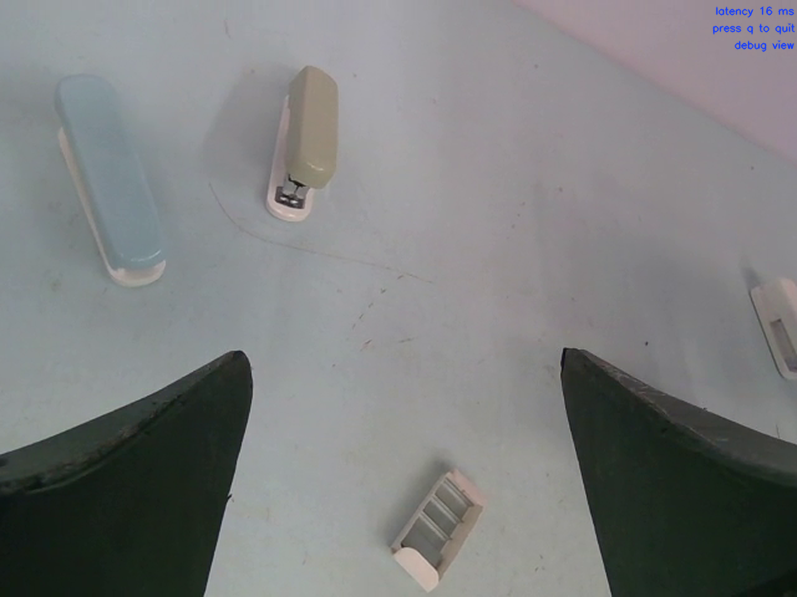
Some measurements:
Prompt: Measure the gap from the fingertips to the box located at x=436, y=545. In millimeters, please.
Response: 211 millimeters

